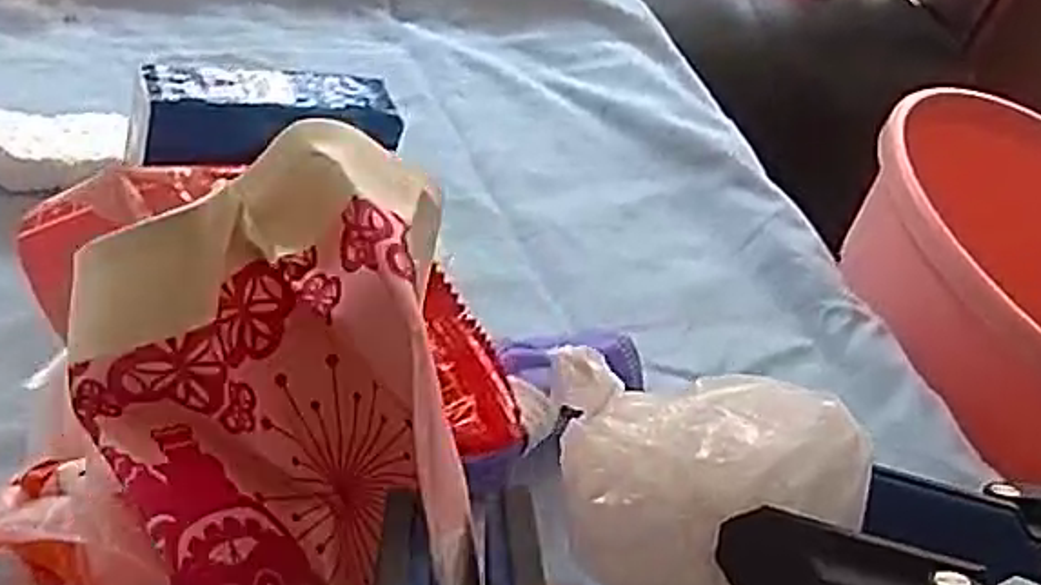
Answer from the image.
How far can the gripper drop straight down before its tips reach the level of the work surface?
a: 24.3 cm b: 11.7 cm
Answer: b
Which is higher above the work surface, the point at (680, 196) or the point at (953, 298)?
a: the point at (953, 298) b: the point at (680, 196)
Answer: a
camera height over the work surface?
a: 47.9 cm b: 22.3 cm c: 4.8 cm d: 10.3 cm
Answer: b
